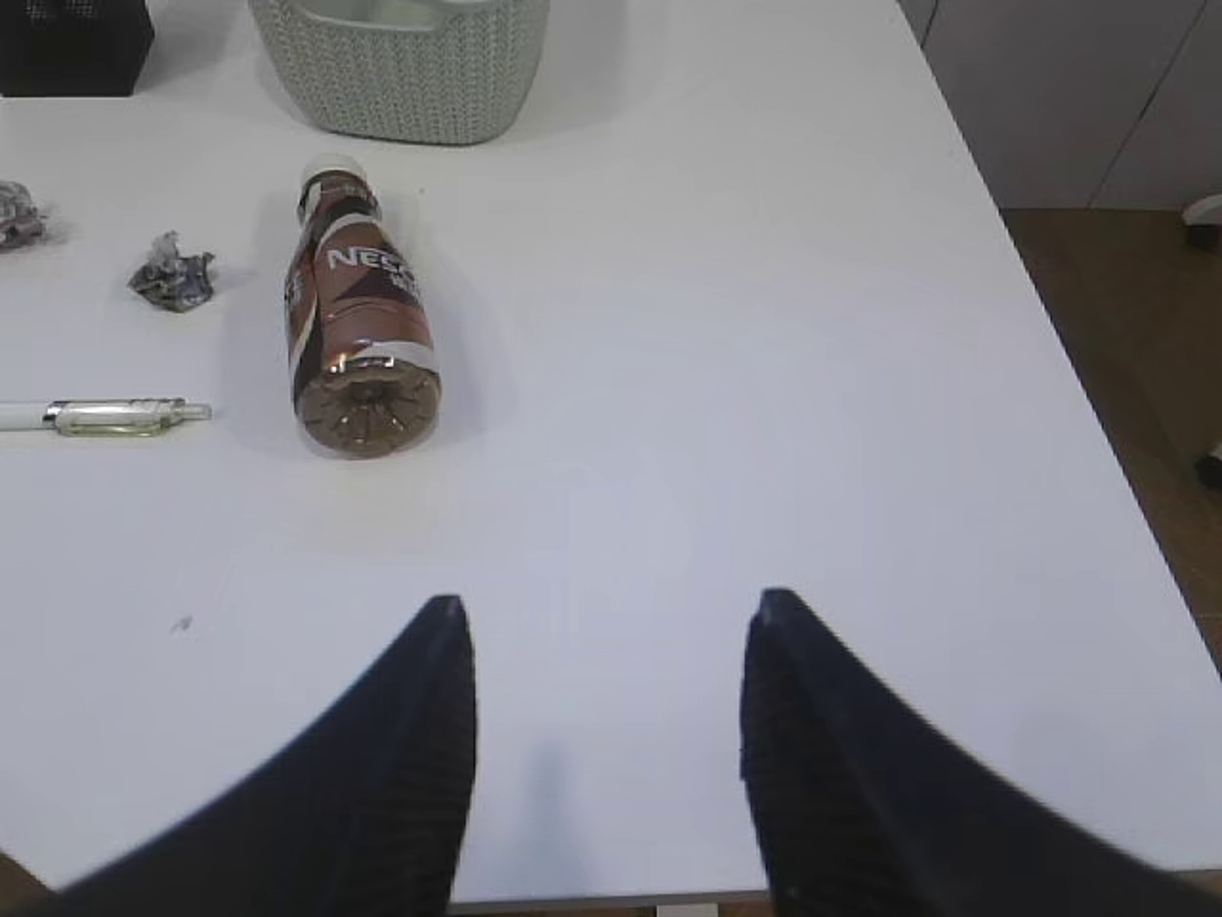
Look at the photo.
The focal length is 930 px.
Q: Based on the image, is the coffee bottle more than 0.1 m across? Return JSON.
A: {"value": false}
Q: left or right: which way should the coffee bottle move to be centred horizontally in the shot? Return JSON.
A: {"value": "right"}
